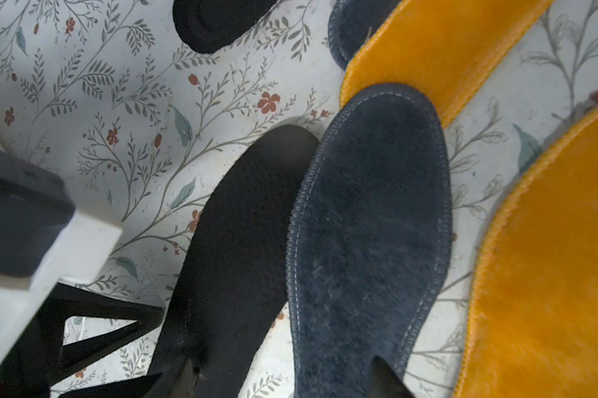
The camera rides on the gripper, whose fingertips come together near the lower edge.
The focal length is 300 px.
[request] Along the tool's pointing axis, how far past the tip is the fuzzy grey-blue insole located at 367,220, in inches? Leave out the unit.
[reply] 3.1
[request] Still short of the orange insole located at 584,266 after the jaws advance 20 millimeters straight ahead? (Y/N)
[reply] Y
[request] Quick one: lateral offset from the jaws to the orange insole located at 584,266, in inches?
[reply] 5.2 to the right
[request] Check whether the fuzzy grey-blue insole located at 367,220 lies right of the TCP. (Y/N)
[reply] Y
